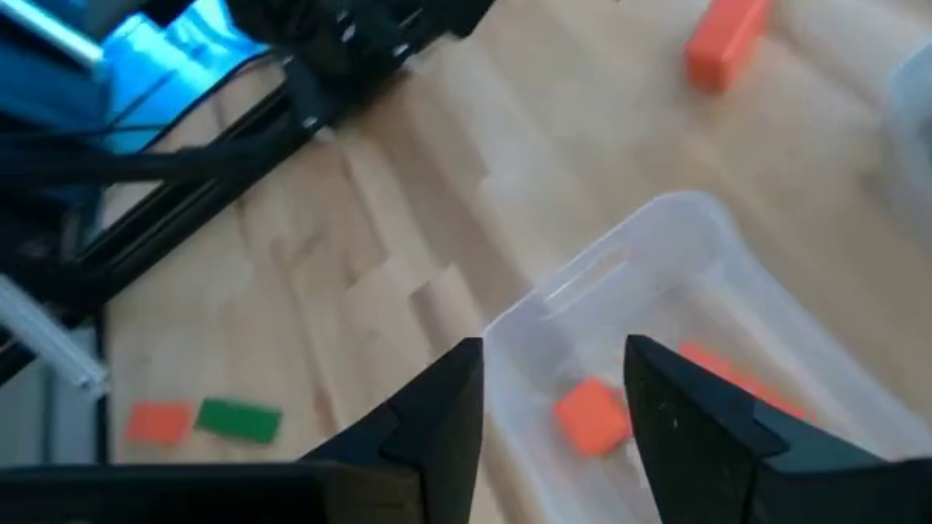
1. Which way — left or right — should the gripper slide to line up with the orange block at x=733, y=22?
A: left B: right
B
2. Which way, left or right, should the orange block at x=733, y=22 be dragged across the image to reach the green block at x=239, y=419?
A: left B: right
A
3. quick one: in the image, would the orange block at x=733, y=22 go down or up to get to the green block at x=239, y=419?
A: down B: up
A
